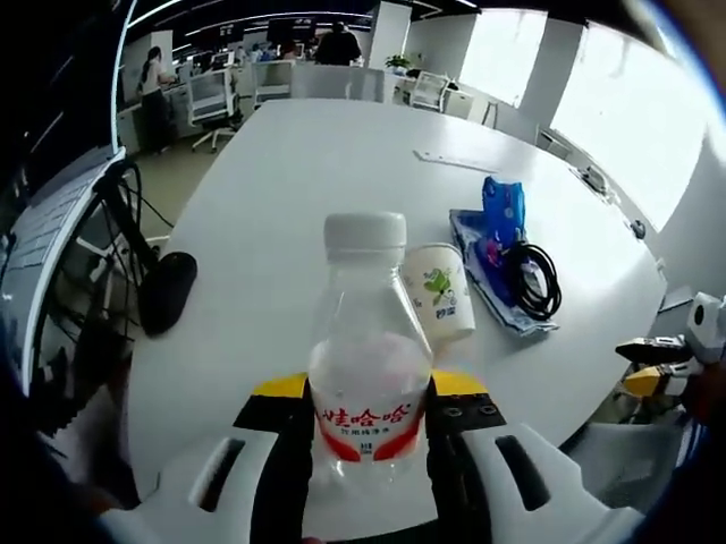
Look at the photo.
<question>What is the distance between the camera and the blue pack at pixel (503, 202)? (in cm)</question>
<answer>about 29.4 centimeters</answer>
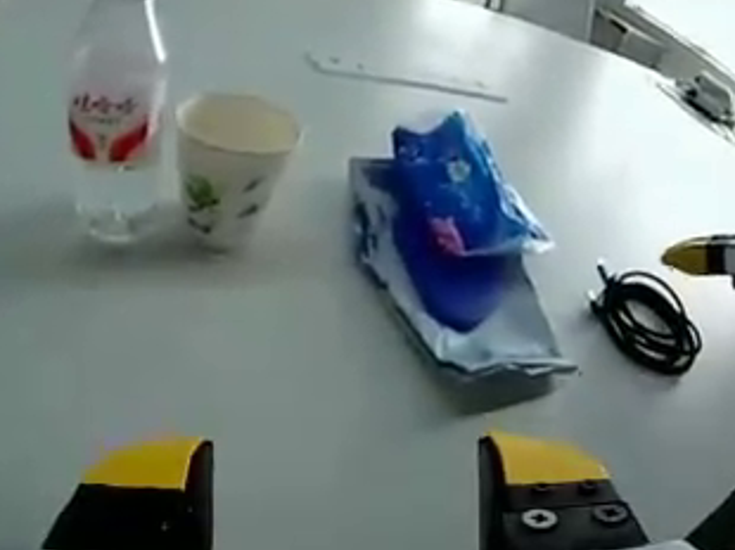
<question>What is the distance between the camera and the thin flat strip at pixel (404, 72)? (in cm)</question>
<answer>about 61.7 centimeters</answer>
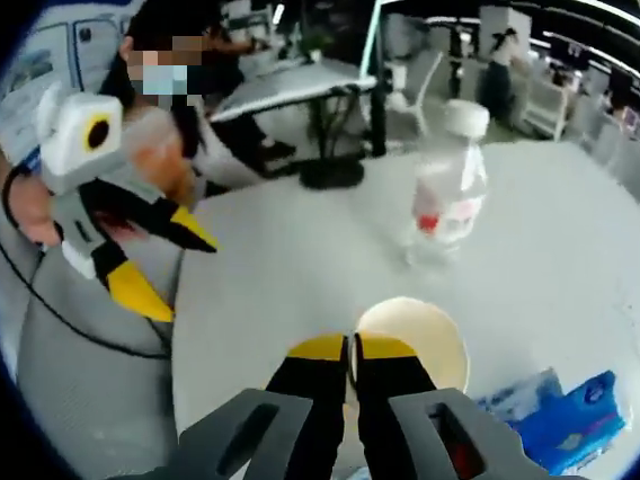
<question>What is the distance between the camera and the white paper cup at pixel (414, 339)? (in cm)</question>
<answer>about 11.7 centimeters</answer>
